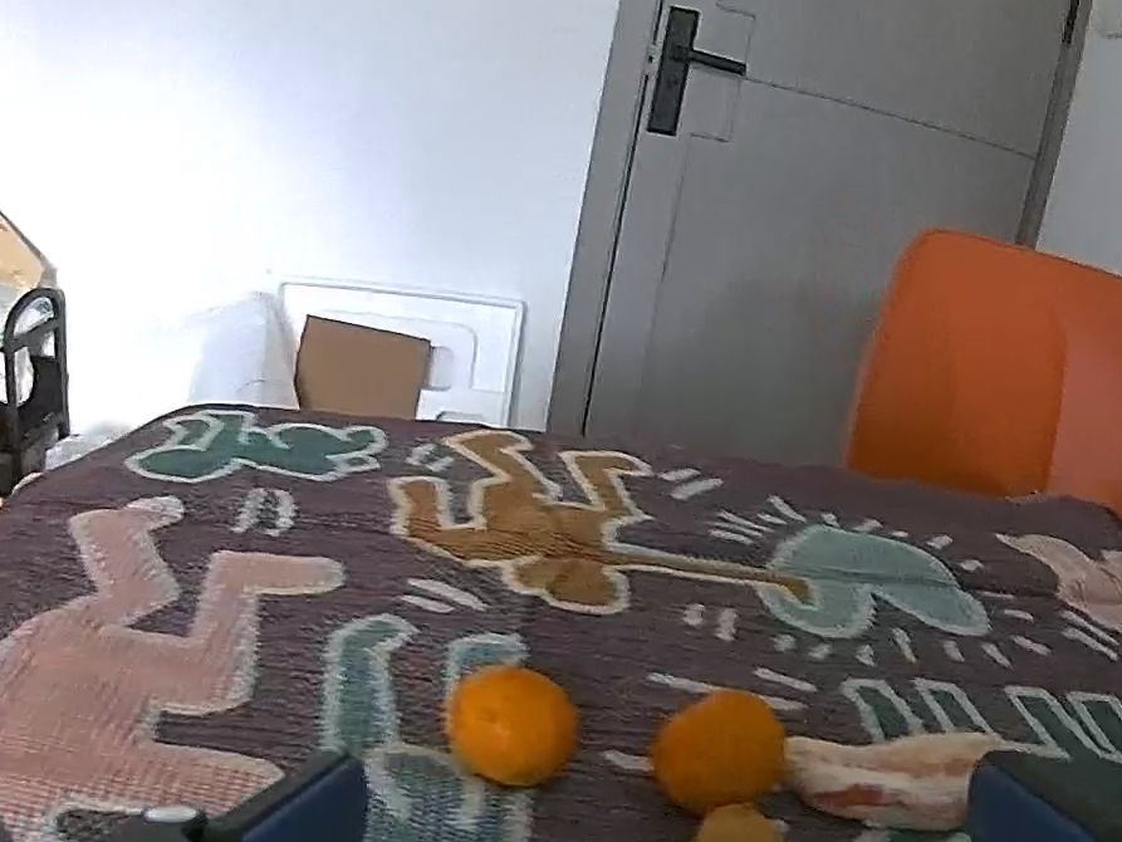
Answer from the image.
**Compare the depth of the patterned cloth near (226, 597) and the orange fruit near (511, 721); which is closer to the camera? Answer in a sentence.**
The orange fruit is nearer.

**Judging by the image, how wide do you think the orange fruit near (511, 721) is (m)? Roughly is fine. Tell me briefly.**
0.04 meters wide.

